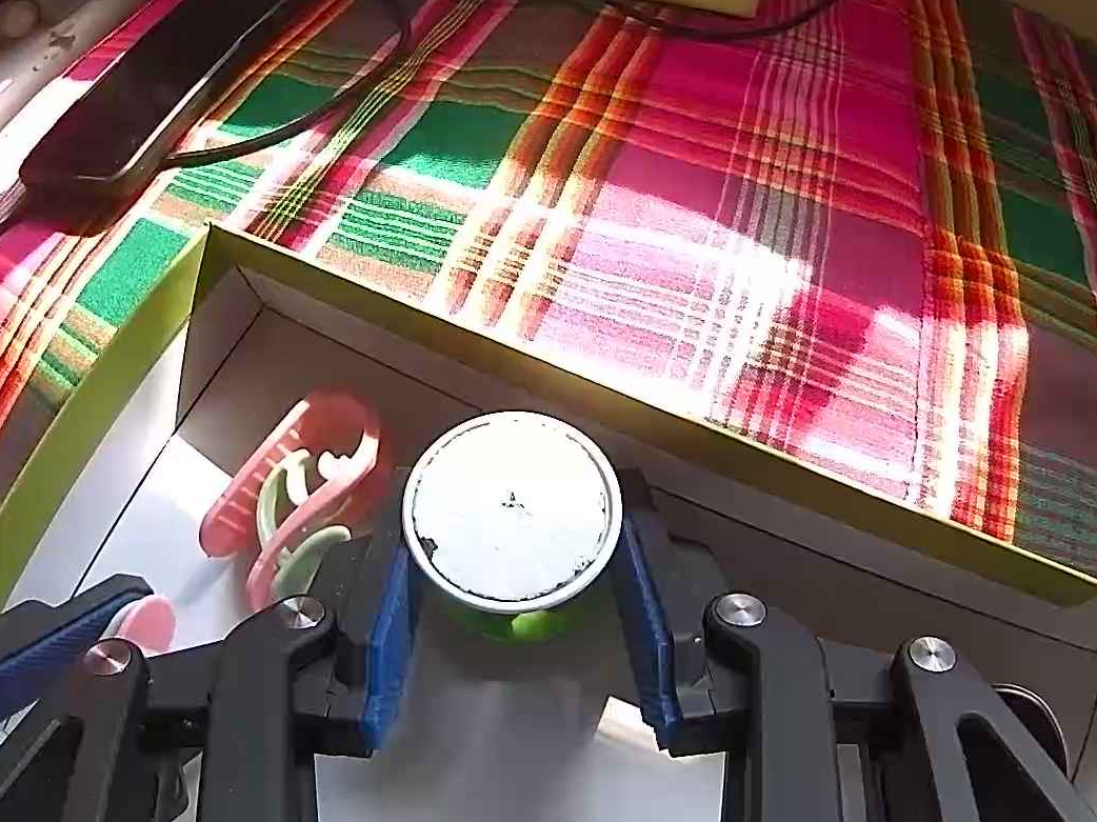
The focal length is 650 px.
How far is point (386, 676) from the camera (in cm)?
7.5
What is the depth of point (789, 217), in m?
0.168
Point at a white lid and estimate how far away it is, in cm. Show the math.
Location: (513, 501)
Endpoints: (404, 531), (620, 493)
Size in the image = sqrt((620 - 404)**2 + (531 - 493)**2) = 219 px
Physical size ~ 3.4 cm
Distance = focal length * physical size / size in the image = 650 * 3.4 / 219 = 10.1 cm
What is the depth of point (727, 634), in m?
0.073
